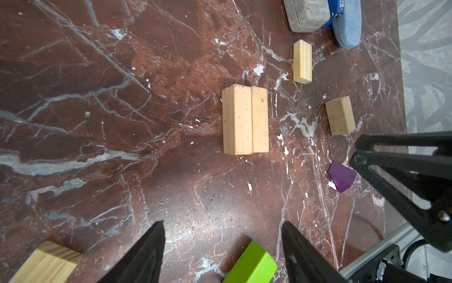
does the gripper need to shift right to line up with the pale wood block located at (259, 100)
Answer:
Yes.
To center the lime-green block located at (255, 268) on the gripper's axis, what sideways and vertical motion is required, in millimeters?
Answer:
right: 36 and down: 117
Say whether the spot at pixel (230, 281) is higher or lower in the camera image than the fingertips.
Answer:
Lower.
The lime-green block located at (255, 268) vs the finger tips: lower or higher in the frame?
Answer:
Lower.
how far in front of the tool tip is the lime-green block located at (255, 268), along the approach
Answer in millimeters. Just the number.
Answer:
40
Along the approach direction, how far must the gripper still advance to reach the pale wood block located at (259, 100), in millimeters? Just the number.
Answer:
134
